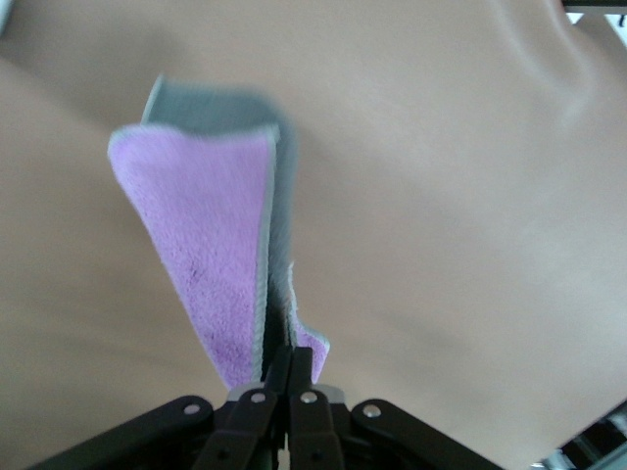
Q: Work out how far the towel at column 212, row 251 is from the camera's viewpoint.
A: ~0.183 metres.
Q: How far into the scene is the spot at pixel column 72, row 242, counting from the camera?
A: ~0.481 metres.
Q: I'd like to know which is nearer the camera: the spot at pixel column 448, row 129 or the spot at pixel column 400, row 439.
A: The spot at pixel column 400, row 439.
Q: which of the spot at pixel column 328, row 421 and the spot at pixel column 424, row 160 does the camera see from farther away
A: The spot at pixel column 424, row 160.
